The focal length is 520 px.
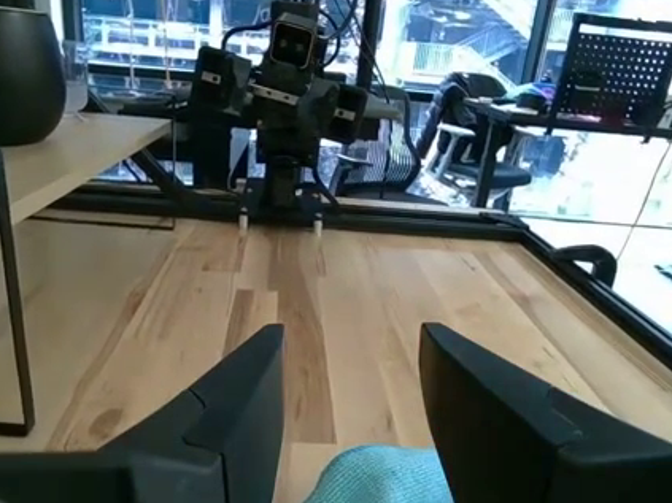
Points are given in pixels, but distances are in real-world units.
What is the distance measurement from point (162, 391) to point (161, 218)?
40.5 cm

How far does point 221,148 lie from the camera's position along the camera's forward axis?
103.8 centimetres

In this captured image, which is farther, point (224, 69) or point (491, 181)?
point (491, 181)

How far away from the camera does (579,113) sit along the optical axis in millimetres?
2344

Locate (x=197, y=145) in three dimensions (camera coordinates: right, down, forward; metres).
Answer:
(-0.281, -0.216, 1.035)

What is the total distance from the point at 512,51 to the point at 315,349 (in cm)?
370.9

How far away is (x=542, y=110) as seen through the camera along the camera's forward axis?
7.901 feet

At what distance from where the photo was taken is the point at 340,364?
0.437 m

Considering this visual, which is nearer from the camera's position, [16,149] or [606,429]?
[606,429]

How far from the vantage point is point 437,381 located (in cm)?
9.5

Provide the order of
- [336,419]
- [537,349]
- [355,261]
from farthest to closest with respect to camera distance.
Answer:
[355,261]
[537,349]
[336,419]

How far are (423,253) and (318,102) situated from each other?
263 mm

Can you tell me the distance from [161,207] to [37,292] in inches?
10.90

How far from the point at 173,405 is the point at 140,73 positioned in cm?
371.7

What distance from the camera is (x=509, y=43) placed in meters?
3.608

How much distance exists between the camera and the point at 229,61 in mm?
538

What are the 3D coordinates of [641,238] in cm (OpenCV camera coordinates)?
(225.8, -9.4, 393.8)

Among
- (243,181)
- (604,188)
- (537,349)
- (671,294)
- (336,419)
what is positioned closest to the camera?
(336,419)

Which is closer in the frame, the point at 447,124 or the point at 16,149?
the point at 16,149

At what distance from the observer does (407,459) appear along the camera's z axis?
10.35 inches

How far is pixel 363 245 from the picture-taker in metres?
0.715

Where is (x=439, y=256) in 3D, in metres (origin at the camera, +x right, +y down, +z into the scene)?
(0.138, 0.006, 0.708)

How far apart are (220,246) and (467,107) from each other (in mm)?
2719
